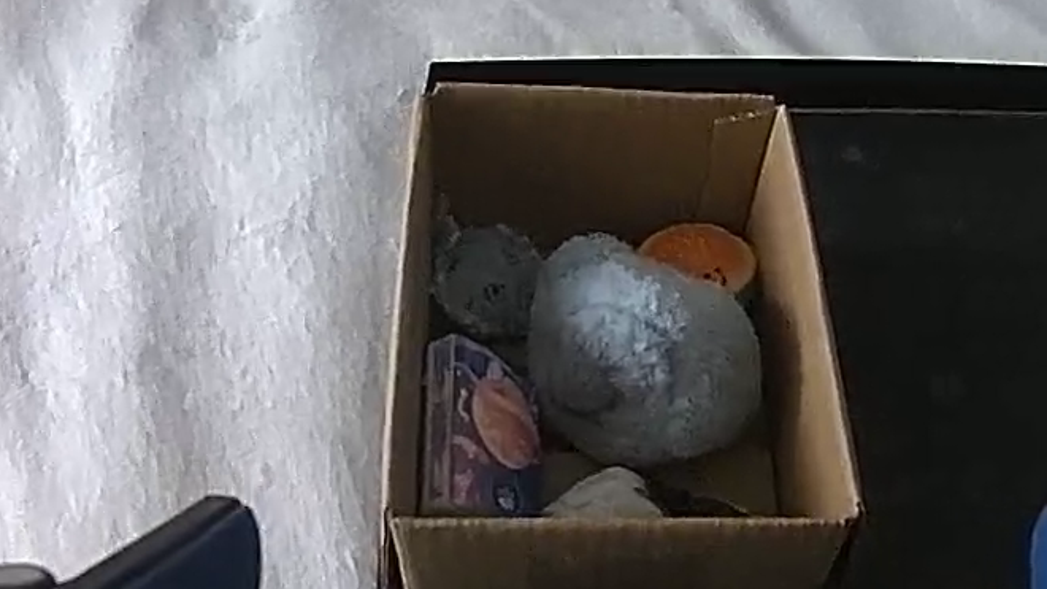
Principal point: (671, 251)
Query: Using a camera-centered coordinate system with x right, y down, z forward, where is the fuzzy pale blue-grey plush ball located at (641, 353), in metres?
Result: (-0.003, 0.044, 0.394)
